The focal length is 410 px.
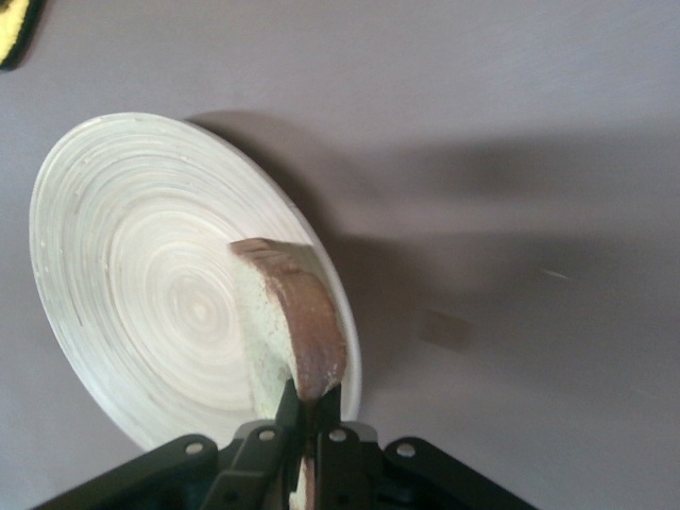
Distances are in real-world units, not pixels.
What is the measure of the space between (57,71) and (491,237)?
355 mm

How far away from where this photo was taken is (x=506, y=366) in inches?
9.73

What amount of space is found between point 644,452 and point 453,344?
0.118m

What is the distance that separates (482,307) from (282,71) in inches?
7.31

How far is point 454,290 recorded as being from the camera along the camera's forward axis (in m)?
0.246

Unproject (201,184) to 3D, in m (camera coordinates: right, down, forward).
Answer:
(-0.092, -0.047, 0.266)

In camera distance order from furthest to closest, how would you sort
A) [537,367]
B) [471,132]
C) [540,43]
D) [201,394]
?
[201,394], [537,367], [471,132], [540,43]

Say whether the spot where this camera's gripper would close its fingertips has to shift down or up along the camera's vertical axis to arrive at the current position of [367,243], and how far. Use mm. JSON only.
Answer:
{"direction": "up", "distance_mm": 68}

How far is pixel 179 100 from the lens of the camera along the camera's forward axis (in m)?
0.286

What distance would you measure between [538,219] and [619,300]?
5.9cm

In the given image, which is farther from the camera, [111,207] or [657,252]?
[111,207]

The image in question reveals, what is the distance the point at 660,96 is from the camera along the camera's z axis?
179 millimetres

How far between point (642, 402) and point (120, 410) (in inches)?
15.91

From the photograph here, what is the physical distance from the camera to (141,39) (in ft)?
0.931

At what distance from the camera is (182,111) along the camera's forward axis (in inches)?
11.34

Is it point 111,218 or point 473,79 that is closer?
point 473,79

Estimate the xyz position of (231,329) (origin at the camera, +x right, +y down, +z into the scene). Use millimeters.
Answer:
(-87, 57, 319)

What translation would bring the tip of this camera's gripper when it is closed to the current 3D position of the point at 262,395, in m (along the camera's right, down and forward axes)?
(-0.027, 0.006, 0.029)

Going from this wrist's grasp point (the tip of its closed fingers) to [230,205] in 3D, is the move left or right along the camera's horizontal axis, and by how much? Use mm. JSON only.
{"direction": "left", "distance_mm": 61}

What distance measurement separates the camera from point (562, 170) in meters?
0.203

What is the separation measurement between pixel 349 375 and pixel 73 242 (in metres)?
0.256

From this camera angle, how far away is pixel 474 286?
9.46 inches

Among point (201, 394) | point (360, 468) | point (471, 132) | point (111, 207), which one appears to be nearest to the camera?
point (360, 468)

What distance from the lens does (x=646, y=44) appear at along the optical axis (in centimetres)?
17.5

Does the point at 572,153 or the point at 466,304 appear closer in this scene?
the point at 572,153

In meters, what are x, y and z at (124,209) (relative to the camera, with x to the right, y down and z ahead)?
(-0.166, -0.036, 0.311)

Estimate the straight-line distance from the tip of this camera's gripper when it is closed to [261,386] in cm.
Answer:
3.9
